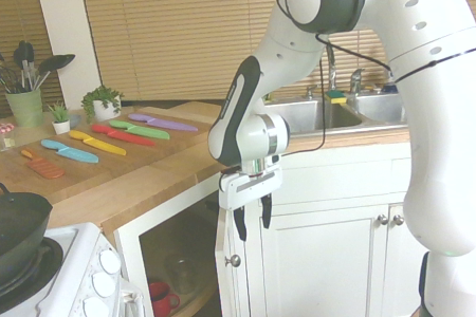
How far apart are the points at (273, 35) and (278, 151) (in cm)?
28.4
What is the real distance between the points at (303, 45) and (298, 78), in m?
0.076
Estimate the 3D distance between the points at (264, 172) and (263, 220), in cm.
14.0
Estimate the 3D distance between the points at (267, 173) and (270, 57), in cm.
39.4
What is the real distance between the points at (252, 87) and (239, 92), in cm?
3.5
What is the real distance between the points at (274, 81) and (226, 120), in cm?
13.4
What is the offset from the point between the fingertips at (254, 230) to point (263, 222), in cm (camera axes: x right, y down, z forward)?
2.6, -1.8, 2.6
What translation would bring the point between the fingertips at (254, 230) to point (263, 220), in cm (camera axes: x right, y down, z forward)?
2.6, -2.4, 2.4
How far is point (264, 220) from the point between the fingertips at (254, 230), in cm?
4.3
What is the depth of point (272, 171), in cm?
107.8
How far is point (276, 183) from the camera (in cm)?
109.3
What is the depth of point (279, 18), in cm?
69.4
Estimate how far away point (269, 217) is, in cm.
110.2
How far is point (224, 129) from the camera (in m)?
0.843
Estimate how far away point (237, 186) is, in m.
0.996
